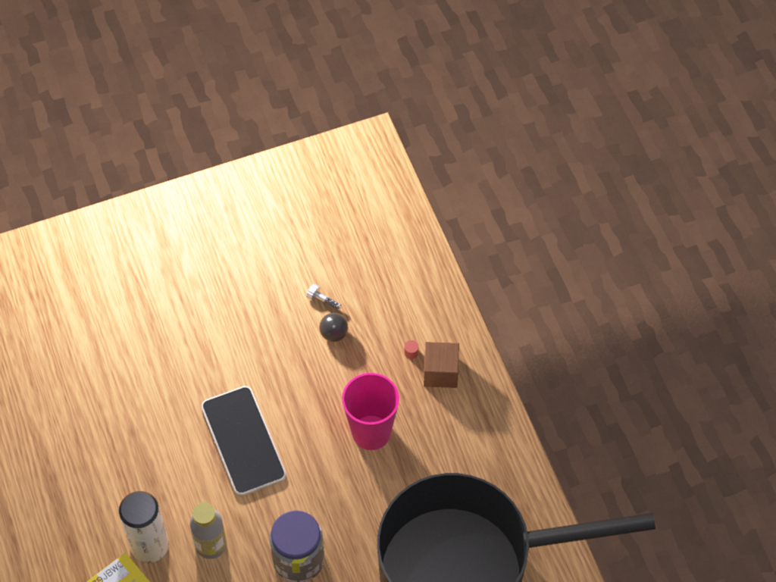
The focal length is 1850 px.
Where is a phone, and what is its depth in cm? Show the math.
Pixel: (243, 441)
Opposite edges: (218, 450), (269, 430)
Size in pixels = √((269 − 218)² + (450 − 430)²) = 55 px
Physical size ≈ 7.7 cm
Distance = focal length × physical size ÷ size in pixels = 1850 × 7.7 ÷ 55 = 259.0 cm
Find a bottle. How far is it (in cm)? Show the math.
Pixel: (208, 531)
Opposite edges: (192, 534), (222, 526)
Size in pixels = √((222 − 192)² + (534 − 526)²) = 31 px
Physical size ≈ 4.2 cm
Distance = focal length × physical size ÷ size in pixels = 1850 × 4.2 ÷ 31 = 250.6 cm
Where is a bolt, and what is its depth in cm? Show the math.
Pixel: (317, 294)
Opposite edges: (308, 290), (341, 306)
Size in pixels = √((341 − 308)² + (306 − 290)²) = 37 px
Physical size ≈ 5.4 cm
Distance = focal length × physical size ÷ size in pixels = 1850 × 5.4 ÷ 37 = 270.0 cm
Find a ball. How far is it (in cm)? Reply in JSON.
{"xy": [333, 327], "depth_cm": 267.0}
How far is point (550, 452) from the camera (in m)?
3.444
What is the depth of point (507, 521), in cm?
251.0
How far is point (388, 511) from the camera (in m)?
2.452
